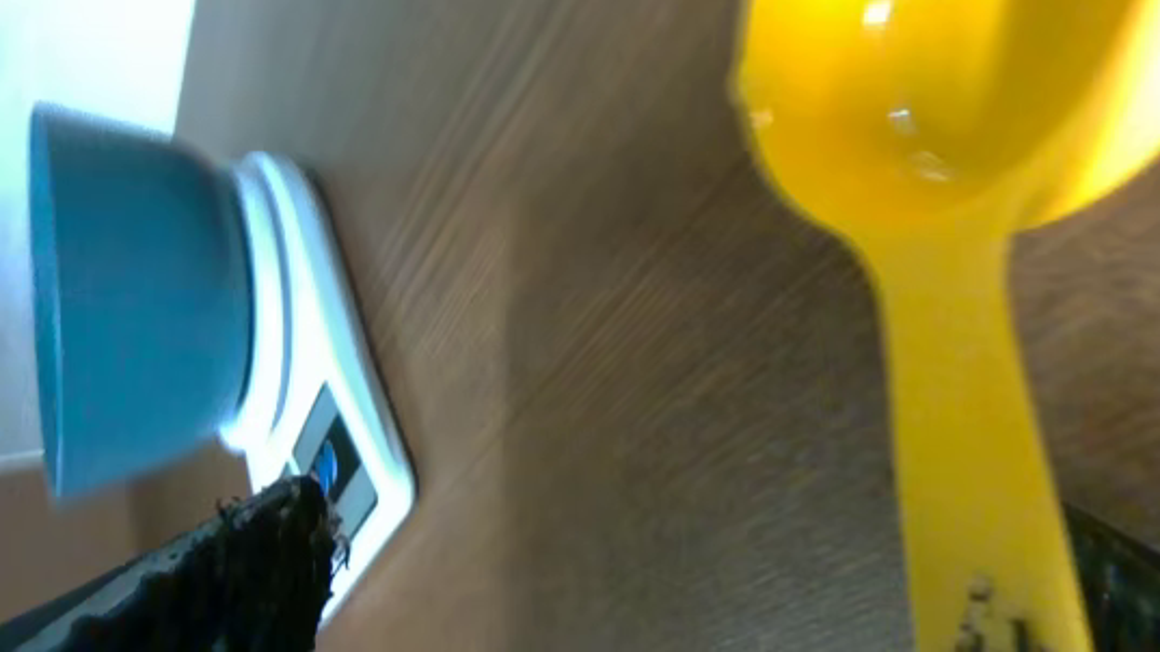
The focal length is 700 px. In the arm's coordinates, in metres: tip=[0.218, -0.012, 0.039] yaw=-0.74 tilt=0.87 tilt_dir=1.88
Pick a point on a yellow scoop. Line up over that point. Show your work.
Yellow scoop: at (996, 16)
Going straight down, the gripper lands at: (871, 442)
Offset right in the picture ≈ 0.025 m
Offset up in the picture ≈ 0.073 m
Picture right, in the arm's axes = (cos(yaw), sin(yaw)) = (cos(-0.74), sin(-0.74)) = (0.738, -0.674)
Picture up, in the arm's axes = (-sin(yaw), cos(yaw)) = (0.674, 0.738)
Move = offset right × picture right + offset up × picture up = 0.025 × (0.738, -0.674) + 0.073 × (0.674, 0.738) = (0.068, 0.037) m
Target = tip + move = (0.218, -0.012) + (0.068, 0.037) = (0.286, 0.025) m
Length of the move = √(0.068² + 0.037²) = 0.077 m
Already lined up (within 0.02 m)? 0.077 ≥ 0.02, so no
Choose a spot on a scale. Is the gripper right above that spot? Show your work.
Scale: at (312, 426)
Going straight down, the gripper lands at: (871, 442)
Offset right in the picture ≈ -0.254 m
Offset up in the picture ≈ -0.045 m (measured in the arm's xy plane; from this camera angle, the point appears above the landing spot)
Picture right, in the arm's axes = (cos(yaw), sin(yaw)) = (cos(-0.74), sin(-0.74)) = (0.738, -0.674)
Picture up, in the arm's axes = (-sin(yaw), cos(yaw)) = (0.674, 0.738)
Move = offset right × picture right + offset up × picture up = -0.254 × (0.738, -0.674) + (-0.045) × (0.674, 0.738) = (-0.218, 0.138) m
Target = tip + move = (0.218, -0.012) + (-0.218, 0.138) = (0.000, 0.126) m
Length of the move = √((-0.218)² + 0.138²) = 0.258 m
Lined up (within 0.02 m)? 0.258 ≥ 0.02, so no
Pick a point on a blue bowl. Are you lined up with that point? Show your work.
Blue bowl: at (139, 242)
Going straight down, the gripper lands at: (871, 442)
Offset right in the picture ≈ -0.262 m
Offset up in the picture ≈ 0.034 m
Picture right, in the arm's axes = (cos(yaw), sin(yaw)) = (cos(-0.74), sin(-0.74)) = (0.738, -0.674)
Picture up, in the arm's axes = (-sin(yaw), cos(yaw)) = (0.674, 0.738)
Move = offset right × picture right + offset up × picture up = -0.262 × (0.738, -0.674) + 0.034 × (0.674, 0.738) = (-0.170, 0.202) m
Target = tip + move = (0.218, -0.012) + (-0.170, 0.202) = (0.048, 0.190) m
Length of the move = √((-0.170)² + 0.202²) = 0.264 m
Lined up (within 0.02 m)? 0.264 ≥ 0.02, so no
